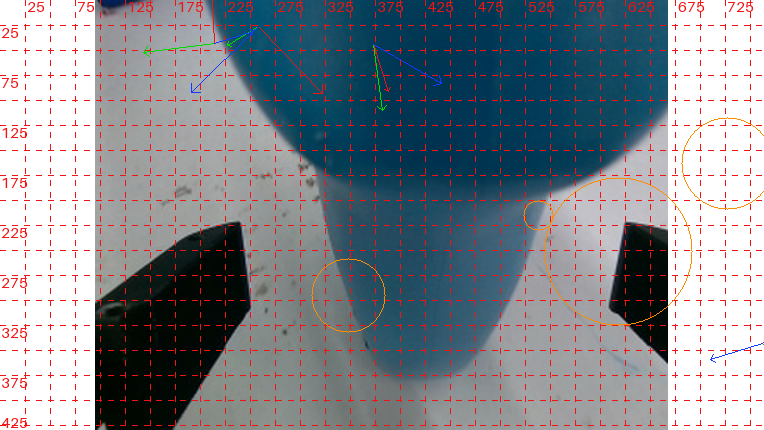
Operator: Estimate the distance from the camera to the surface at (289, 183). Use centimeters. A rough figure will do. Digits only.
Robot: 21
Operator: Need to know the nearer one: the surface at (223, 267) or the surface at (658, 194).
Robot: surface at (223, 267)
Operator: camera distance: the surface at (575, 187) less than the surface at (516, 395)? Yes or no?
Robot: no
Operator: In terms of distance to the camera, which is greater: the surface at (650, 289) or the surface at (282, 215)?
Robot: surface at (282, 215)
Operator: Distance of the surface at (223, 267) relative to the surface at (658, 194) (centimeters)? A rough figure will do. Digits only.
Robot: 20
